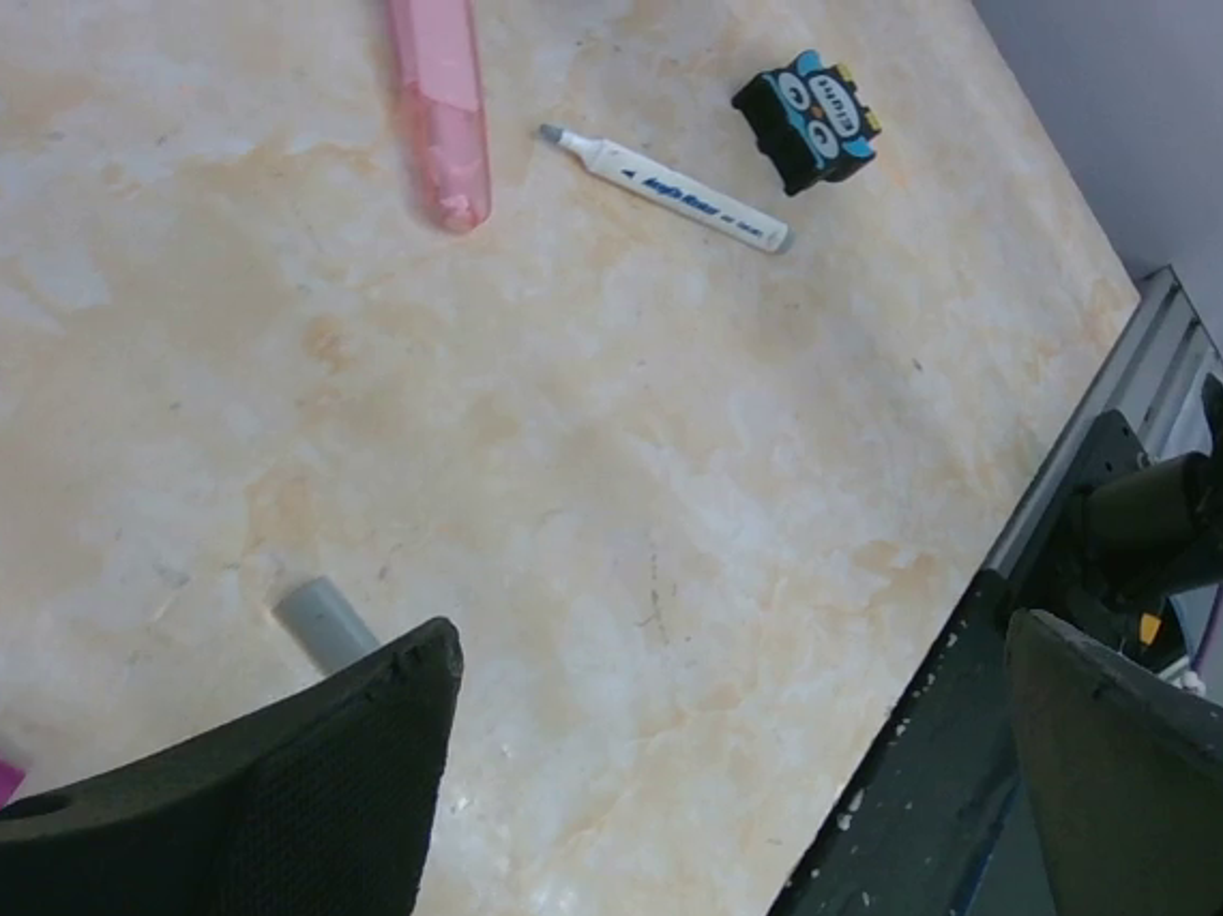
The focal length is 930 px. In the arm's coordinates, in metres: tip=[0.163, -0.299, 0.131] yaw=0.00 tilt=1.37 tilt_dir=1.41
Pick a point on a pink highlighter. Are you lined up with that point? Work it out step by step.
Pink highlighter: pixel (447, 191)
Going straight down, the gripper lands at: (440, 748)
Offset right in the picture ~ -0.029 m
Offset up in the picture ~ 0.154 m
Picture right, in the arm's axes = (cos(yaw), sin(yaw)) = (cos(0.00), sin(0.00)) = (1.000, 0.000)
Picture up, in the arm's axes = (-sin(yaw), cos(yaw)) = (0.000, 1.000)
Move = offset right * picture right + offset up * picture up = -0.029 * (1.000, 0.000) + 0.154 * (0.000, 1.000) = (-0.029, 0.154) m
New position = tip + move = (0.163, -0.299) + (-0.029, 0.154) = (0.134, -0.145) m
Length of the move = sqrt((-0.029)**2 + 0.154**2) = 0.157 m
Lined up (within 0.02 m)? 0.157 >= 0.02, so no
